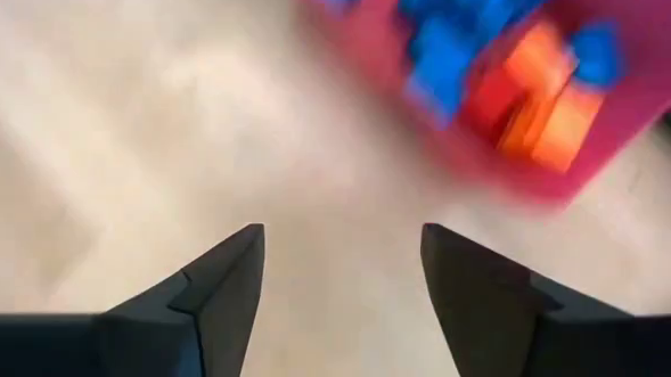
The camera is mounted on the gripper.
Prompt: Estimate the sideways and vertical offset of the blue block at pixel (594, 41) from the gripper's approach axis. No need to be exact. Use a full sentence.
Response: The alignment correction needed for the blue block at pixel (594, 41) in the gripper frame is 14 cm right and 5 cm up.

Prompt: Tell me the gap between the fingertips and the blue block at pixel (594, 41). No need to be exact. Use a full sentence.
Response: The separation between the fingertips and the blue block at pixel (594, 41) measures 19 cm.

